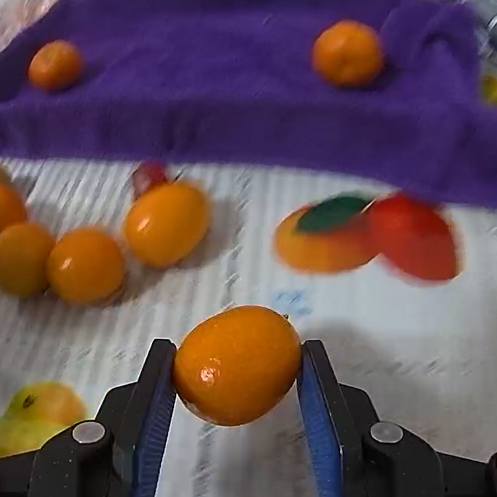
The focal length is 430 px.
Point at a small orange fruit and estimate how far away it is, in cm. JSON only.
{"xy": [238, 361], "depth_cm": 10.2}
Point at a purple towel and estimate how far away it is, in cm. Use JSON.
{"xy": [195, 71], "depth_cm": 27.8}
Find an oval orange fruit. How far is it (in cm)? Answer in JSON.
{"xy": [350, 59], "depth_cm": 22.6}
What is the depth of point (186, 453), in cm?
13.2
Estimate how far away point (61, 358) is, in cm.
15.9
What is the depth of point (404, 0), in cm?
28.6
